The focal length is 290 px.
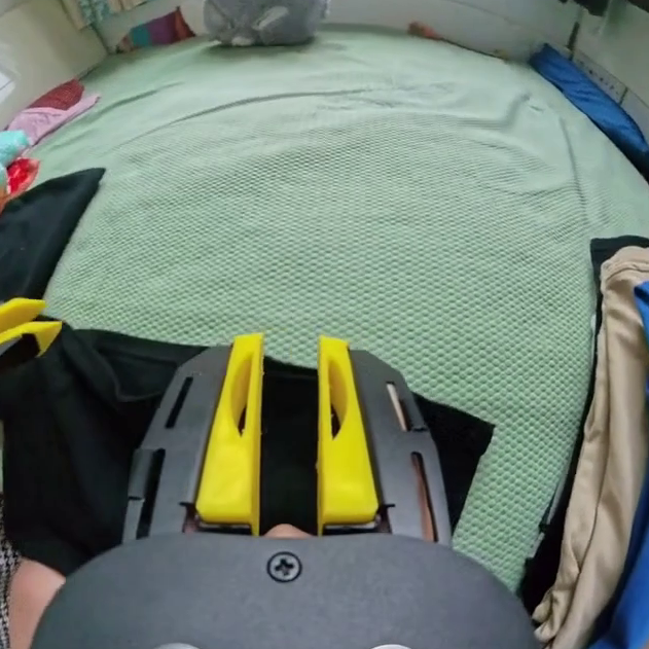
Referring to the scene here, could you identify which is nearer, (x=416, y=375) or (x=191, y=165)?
(x=416, y=375)

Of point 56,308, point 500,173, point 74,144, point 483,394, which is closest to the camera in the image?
point 483,394

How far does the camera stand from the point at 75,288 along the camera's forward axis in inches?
10.73

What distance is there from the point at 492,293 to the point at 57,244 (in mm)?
539

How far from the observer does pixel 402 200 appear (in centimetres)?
30.6

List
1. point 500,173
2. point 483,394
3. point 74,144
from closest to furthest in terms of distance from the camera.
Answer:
point 483,394, point 500,173, point 74,144

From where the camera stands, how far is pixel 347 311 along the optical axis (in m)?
0.250

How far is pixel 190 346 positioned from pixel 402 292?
19.6 centimetres

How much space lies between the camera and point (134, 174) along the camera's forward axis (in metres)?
0.351

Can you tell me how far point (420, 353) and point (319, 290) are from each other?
0.104m

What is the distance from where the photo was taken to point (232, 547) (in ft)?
0.139

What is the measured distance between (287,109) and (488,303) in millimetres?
435

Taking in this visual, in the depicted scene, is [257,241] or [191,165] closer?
[257,241]

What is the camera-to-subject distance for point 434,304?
250 mm

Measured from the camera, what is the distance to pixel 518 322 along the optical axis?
0.241 m

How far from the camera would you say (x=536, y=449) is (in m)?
0.196

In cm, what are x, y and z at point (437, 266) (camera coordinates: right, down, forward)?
(11.0, -5.6, 26.6)

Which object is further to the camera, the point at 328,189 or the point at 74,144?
the point at 74,144

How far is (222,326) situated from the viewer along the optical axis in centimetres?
24.9

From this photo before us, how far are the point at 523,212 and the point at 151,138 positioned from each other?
0.591m

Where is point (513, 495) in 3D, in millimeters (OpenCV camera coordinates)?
(160, 134, 182)

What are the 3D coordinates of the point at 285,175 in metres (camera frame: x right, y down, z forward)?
(-0.045, -0.186, 0.330)

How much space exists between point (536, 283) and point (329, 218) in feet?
0.753
